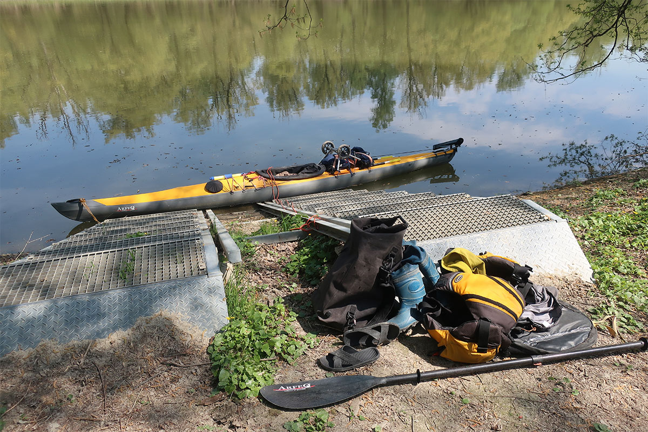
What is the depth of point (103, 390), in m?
2.571
